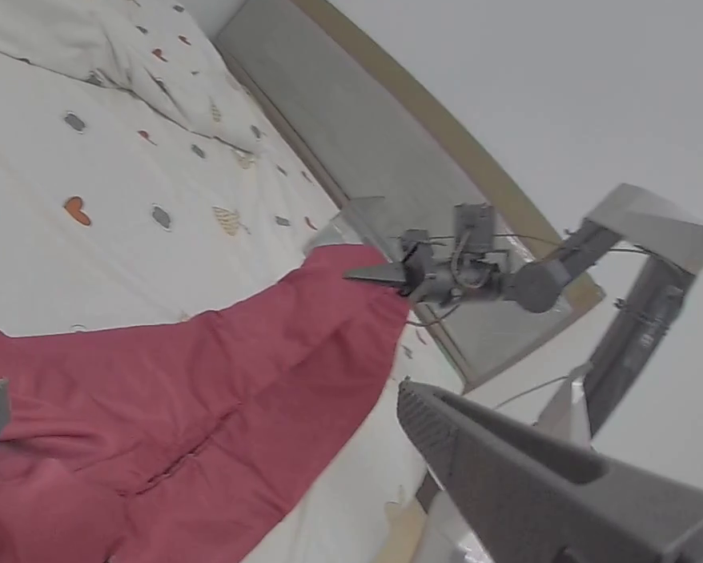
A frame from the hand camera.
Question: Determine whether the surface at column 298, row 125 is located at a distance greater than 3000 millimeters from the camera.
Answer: No.

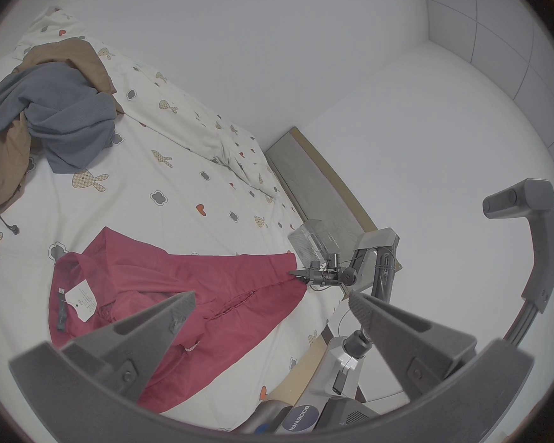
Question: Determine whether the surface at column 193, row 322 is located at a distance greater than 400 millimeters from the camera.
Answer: No.

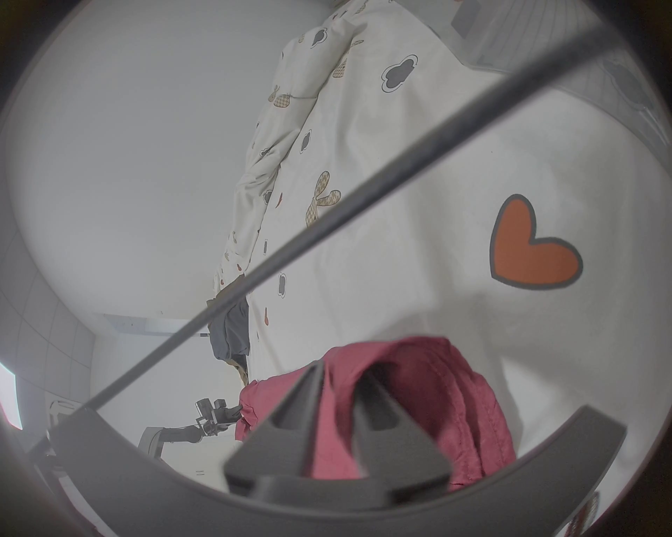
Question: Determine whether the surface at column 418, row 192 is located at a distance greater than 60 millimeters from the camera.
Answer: Yes.

